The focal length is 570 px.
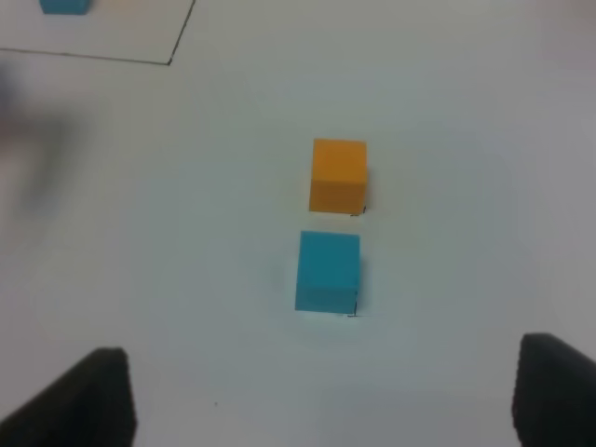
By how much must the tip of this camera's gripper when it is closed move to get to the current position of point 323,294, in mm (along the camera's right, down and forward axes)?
(13, 16, 252)

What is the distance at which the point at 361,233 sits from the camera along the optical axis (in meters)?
0.432

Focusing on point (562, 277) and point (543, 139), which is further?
point (543, 139)

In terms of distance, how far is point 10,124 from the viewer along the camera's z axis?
1.576 feet

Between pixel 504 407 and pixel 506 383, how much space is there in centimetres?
1.6

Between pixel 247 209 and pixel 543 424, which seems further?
pixel 247 209

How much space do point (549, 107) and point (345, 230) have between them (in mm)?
234

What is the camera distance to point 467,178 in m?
0.466

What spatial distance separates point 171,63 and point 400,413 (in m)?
0.366

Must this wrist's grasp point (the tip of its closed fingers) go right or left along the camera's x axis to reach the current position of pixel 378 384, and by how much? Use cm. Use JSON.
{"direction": "right", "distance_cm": 4.8}

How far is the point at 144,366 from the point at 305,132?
23.3cm

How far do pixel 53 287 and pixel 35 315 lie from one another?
2.2 centimetres

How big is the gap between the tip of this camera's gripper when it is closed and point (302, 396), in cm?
25.5

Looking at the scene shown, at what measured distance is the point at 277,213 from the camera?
1.441ft

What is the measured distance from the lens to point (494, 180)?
0.466 metres

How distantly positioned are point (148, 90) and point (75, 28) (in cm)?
11.4

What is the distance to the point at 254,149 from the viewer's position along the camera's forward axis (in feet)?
1.556

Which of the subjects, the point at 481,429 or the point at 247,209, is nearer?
the point at 481,429

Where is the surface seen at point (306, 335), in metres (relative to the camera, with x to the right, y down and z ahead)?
(0.005, 0.076, 0.385)

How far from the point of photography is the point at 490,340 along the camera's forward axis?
0.389 meters

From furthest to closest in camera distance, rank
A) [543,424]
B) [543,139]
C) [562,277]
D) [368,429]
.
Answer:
[543,139] → [562,277] → [368,429] → [543,424]

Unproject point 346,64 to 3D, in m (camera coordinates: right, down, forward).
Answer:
(0.044, -0.150, 0.537)

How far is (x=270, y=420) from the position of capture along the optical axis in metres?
0.353

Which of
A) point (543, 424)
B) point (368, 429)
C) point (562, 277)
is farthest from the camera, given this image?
point (562, 277)

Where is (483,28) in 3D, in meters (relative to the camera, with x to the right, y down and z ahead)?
(0.184, -0.196, 0.573)

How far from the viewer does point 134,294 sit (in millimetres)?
397

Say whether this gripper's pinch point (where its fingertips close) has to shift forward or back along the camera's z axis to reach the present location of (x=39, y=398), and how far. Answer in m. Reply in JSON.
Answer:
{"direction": "back", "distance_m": 0.025}
